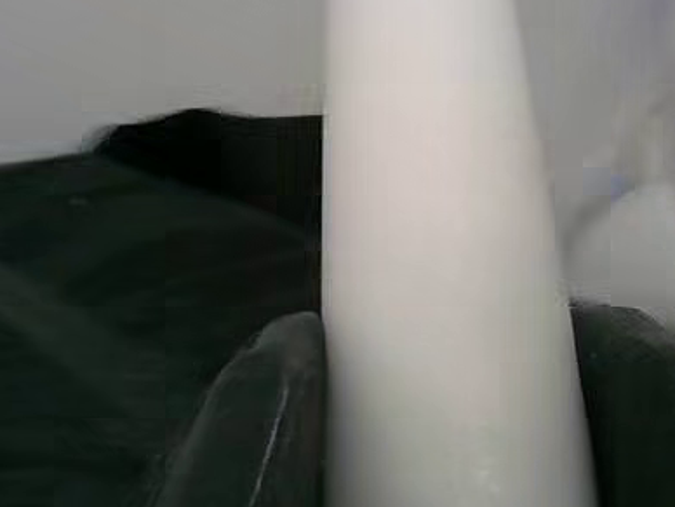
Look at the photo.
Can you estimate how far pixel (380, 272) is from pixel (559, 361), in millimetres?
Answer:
Roughly 24 millimetres.
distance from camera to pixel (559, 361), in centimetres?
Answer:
Its depth is about 8.1 centimetres.
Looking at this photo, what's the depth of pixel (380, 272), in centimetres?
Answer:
Roughly 8.8 centimetres.
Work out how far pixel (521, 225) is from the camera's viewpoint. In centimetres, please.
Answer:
The depth is 8.9 centimetres.
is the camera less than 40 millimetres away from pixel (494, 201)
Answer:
no
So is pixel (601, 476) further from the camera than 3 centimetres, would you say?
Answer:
yes
